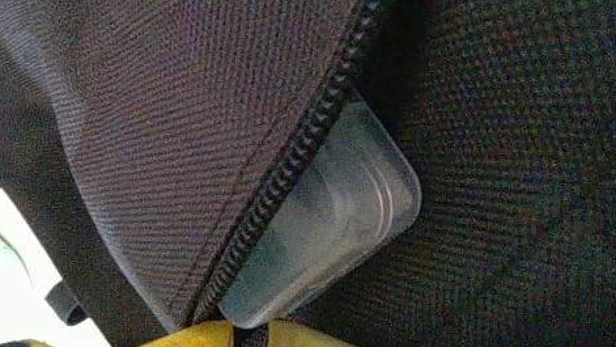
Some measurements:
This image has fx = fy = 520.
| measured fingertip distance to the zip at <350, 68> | 5.6 cm. |
